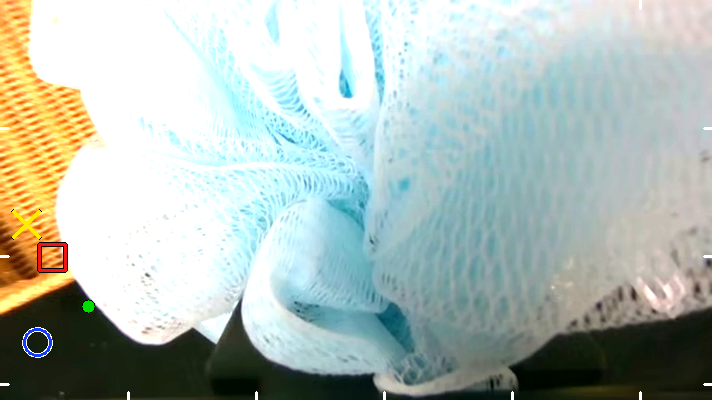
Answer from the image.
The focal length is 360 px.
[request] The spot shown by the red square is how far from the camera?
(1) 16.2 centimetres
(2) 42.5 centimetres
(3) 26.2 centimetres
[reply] 3
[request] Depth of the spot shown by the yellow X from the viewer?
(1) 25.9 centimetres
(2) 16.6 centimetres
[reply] 1
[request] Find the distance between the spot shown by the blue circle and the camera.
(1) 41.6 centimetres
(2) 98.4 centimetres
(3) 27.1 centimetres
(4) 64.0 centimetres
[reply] 3
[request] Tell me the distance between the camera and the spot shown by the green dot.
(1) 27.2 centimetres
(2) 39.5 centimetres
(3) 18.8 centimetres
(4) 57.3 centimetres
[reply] 1
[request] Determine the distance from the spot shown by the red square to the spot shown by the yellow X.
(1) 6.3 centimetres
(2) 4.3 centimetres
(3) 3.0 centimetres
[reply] 3
